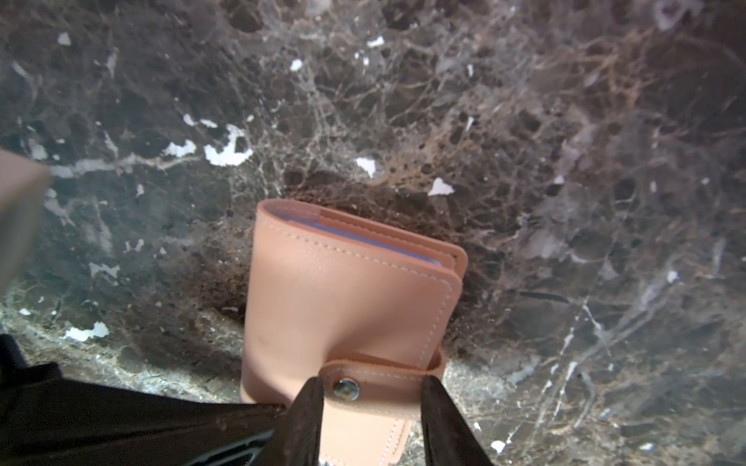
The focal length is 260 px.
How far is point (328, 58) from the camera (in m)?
0.091
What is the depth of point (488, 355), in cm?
10.8
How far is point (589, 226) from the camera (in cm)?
9.0
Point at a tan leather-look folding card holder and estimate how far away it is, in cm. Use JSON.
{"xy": [356, 285], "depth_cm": 8.6}
